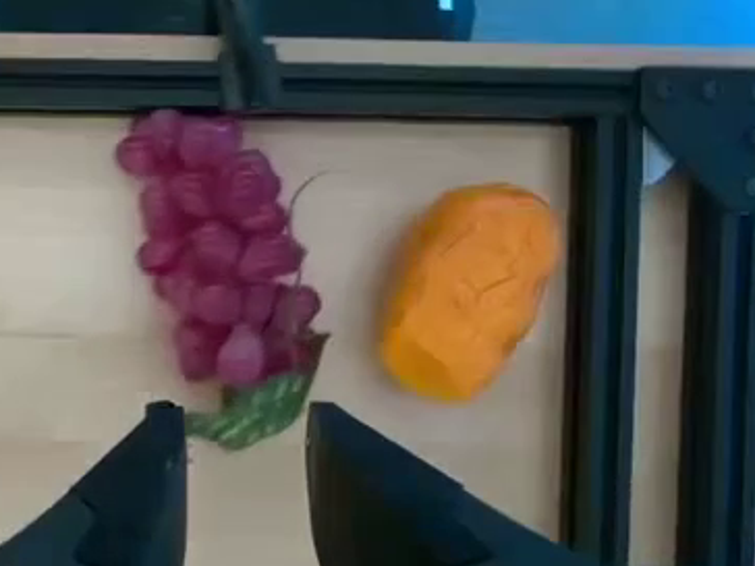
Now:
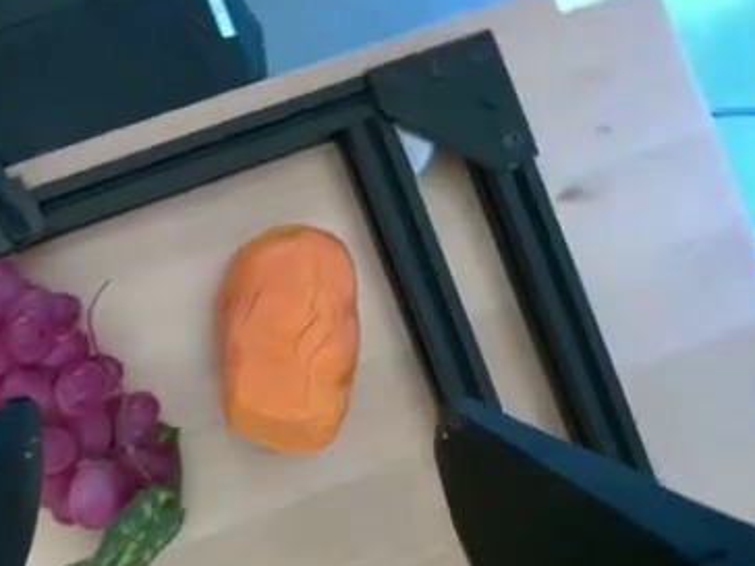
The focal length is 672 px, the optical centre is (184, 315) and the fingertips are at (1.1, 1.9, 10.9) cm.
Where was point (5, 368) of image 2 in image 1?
[208, 213]
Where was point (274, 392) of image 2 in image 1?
[441, 331]
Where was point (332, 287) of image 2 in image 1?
[535, 257]
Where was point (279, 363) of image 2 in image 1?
[457, 306]
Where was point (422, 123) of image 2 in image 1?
[672, 138]
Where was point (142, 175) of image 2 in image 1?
[385, 89]
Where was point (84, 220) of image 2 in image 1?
[315, 111]
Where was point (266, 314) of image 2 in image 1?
[463, 257]
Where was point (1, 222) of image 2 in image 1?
[241, 84]
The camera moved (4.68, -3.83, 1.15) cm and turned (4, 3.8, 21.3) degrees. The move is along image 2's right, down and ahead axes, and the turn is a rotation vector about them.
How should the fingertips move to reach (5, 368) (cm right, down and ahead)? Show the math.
Match in image 1: (208, 213)
Lens distortion: small
Without the rotation = (208, 213) rotated by (-4, -3.8, -21.3) degrees = (135, 266)
Parallax in x = 135 - 5 = 130 px
Pixels from centre = 135 - 184 = -49 px
Depth = (focal length × move right - pixels from centre × move ahead) / parallax = (672 × 4.68 - (-49) × 1.15) / 130 = (3144.96 - (-56.35)) / 130 = 3201.31 / 130 = 24.6 cm
Right of the camera = (x - centre x) × depth / focal length = (5 - 184) × 24.6 / 672 = -6.6 cm
Down from the camera = (y - centre y) × depth / focal length = (368 - 315) × 24.6 / 672 = 1.9 cm
Offset = (right, down, depth) - fingertips = (-6.6, 1.9, 24.6) - (1.1, 1.9, 10.9) = (-7.7, 0.0, 13.7) cm
Between the fingers? no
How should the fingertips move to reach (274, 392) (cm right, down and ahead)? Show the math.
Match in image 1: (441, 331)
Lens distortion: small
Without the rotation = (441, 331) rotated by (-4, -3.8, -21.3) degrees = (389, 292)
Parallax in x = 389 - 274 = 115 px
Pixels from centre = 389 - 184 = 205 px
Depth = (focal length × move right - pixels from centre × move ahead) / parallax = (672 × 4.68 - 205 × 1.15) / 115 = (3144.96 - 235.75) / 115 = 2909.21 / 115 = 25.3 cm
Right of the camera = (x - centre x) × depth / focal length = (274 - 184) × 25.3 / 672 = 3.4 cm
Down from the camera = (y - centre y) × depth / focal length = (392 - 315) × 25.3 / 672 = 2.9 cm
Offset = (right, down, depth) - fingertips = (3.4, 2.9, 25.3) - (1.1, 1.9, 10.9) = (2.3, 1.0, 14.4) cm
Between the fingers? no
